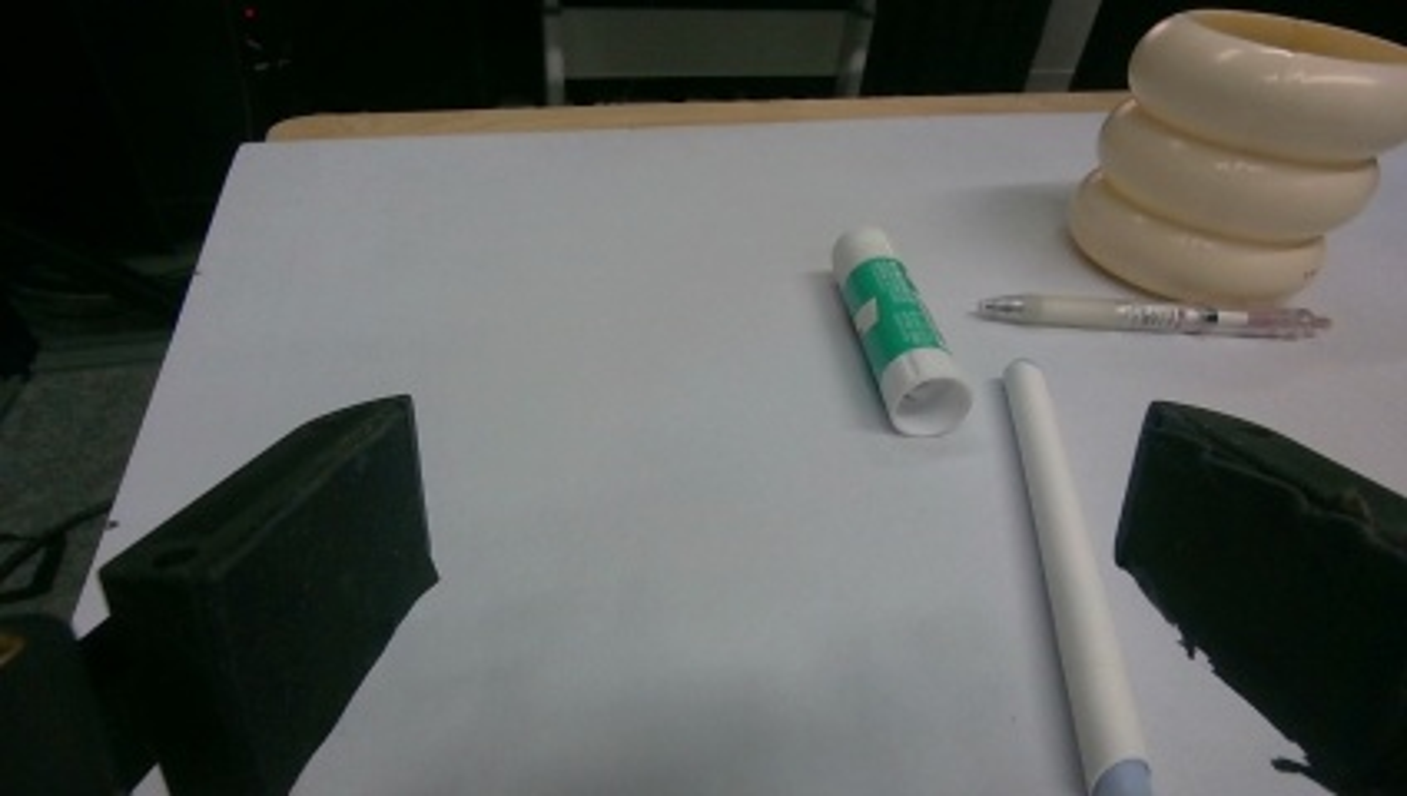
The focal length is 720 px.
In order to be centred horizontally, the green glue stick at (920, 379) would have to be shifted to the left.
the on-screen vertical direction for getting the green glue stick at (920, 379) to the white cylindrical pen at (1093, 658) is down
